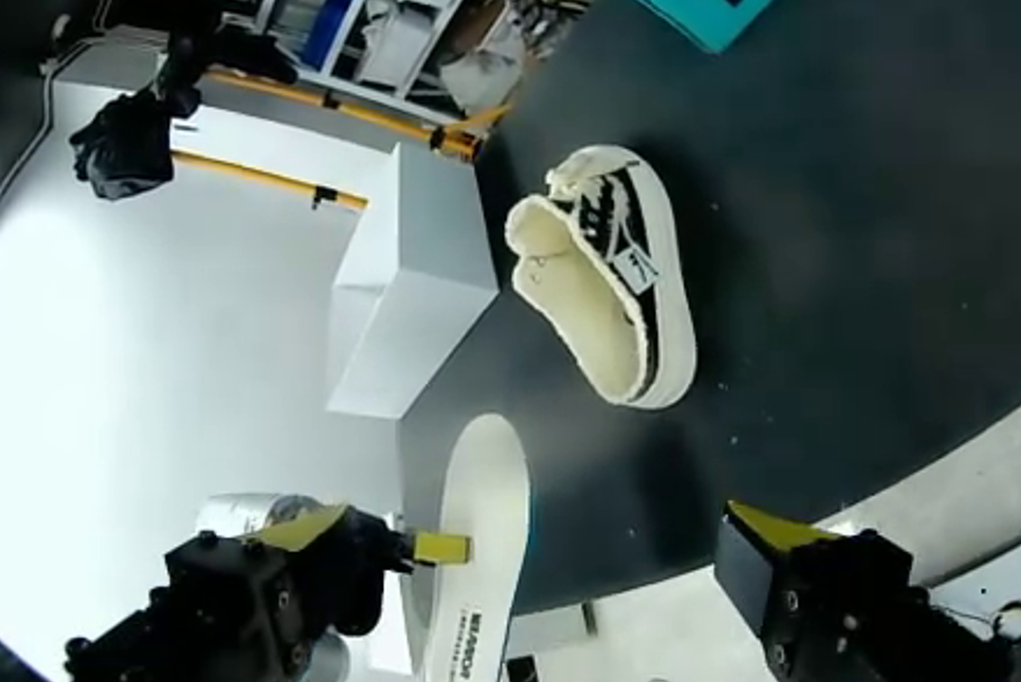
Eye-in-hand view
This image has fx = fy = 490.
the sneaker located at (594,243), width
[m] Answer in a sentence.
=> For the sneaker located at (594,243), the width is 0.128 m.
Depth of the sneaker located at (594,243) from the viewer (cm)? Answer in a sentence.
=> The range from the camera to the sneaker located at (594,243) is 34.5 cm.
